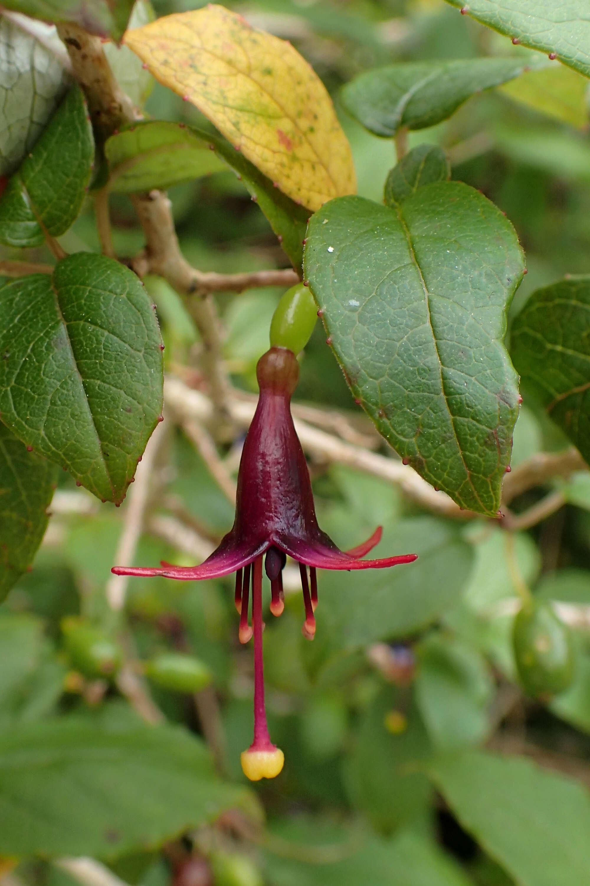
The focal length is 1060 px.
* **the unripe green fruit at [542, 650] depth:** 15 cm
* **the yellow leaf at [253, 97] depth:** 11 cm
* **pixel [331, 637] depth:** 15 cm
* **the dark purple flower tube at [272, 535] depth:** 10 cm
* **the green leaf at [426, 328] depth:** 9 cm
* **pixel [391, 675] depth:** 20 cm
